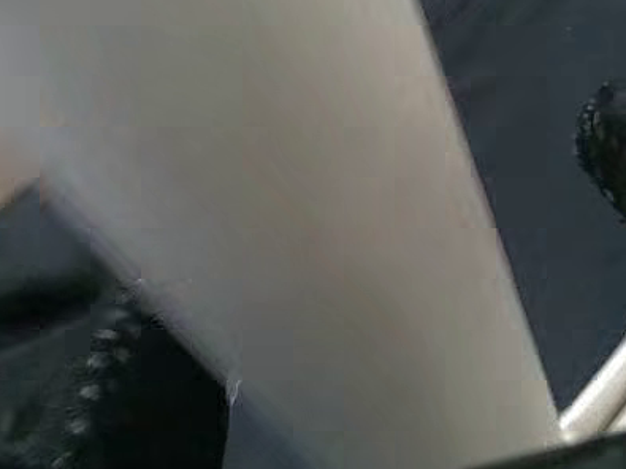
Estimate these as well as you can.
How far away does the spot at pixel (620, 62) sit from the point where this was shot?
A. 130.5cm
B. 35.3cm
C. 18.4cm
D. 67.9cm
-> B. 35.3cm
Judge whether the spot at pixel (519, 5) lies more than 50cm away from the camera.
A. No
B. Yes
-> A. No
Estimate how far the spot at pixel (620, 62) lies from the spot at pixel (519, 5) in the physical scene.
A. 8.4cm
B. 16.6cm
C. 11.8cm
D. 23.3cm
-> A. 8.4cm
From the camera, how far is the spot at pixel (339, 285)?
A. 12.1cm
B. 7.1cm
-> B. 7.1cm
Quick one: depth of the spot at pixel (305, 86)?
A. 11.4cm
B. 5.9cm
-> B. 5.9cm
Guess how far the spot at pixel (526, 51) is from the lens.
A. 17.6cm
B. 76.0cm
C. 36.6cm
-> C. 36.6cm
